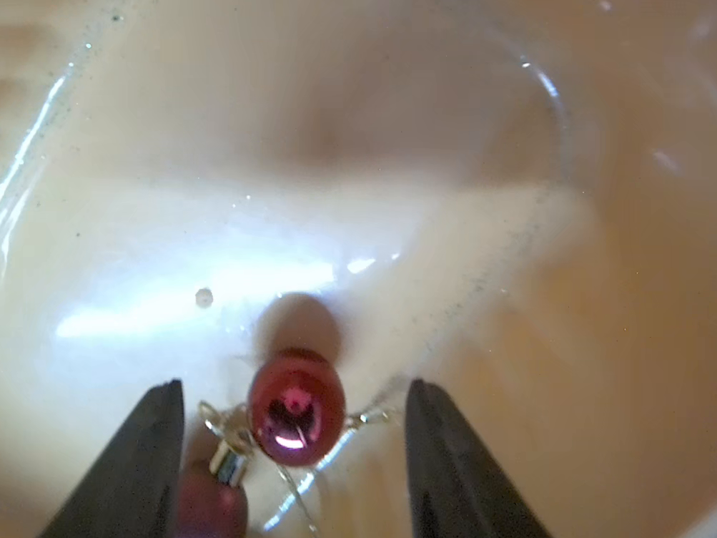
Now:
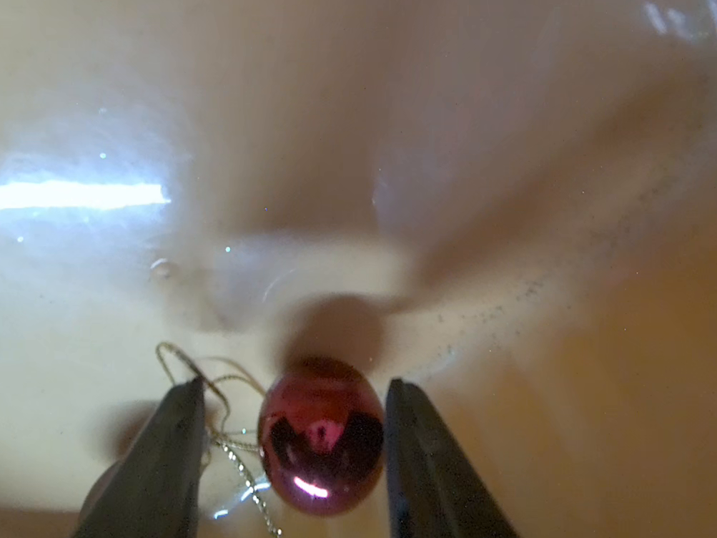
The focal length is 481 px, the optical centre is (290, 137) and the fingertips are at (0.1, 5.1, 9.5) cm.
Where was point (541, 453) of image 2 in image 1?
[499, 412]
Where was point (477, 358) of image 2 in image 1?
[450, 349]
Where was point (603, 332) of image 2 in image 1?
[536, 311]
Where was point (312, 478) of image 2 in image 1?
[288, 437]
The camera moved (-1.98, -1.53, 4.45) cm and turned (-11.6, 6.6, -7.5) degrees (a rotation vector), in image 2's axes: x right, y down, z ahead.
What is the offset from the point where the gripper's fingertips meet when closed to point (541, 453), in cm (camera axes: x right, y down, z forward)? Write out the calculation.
In image 1: (499, 412)
Lens distortion: small
Corrected for the turn = (499, 412) rotated by (11.6, -6.6, 7.5) degrees = (394, 306)
Disparity in x = 394 - 541 = -147 px
Pixels from centre = 394 - 290 = 104 px
Depth = (focal length * move right - pixels from centre * move ahead) / disparity = (481 * (-1.98) - 104 * 4.45) / (-147) = (-952.38 - 462.8) / (-147) = -1415.18 / (-147) = 9.6 cm
Right of the camera ≈ 5.0 cm
Down from the camera ≈ 5.9 cm
Offset = (right, down, depth) - fingertips = (5.0, 5.9, 9.6) - (0.1, 5.1, 9.5) = (4.9, 0.8, 0.1) cm
Is that point where the fingertips would close? maybe
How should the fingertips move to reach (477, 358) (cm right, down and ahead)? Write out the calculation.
In image 1: (450, 349)
Lens distortion: small
Corrected for the turn = (450, 349) rotated by (11.6, -6.6, 7.5) degrees = (362, 251)
Disparity in x = 362 - 477 = -115 px
Pixels from centre = 362 - 290 = 72 px
Depth = (focal length * move right - pixels from centre * move ahead) / disparity = (481 * (-1.98) - 72 * 4.45) / (-115) = (-952.38 - 320.4) / (-115) = -1272.78 / (-115) = 11.1 cm
Right of the camera ≈ 4.3 cm
Down from the camera ≈ 4.7 cm
Offset = (right, down, depth) - fingertips = (4.3, 4.7, 11.1) - (0.1, 5.1, 9.5) = (4.2, -0.4, 1.6) cm
Is that point where the fingertips would close? no
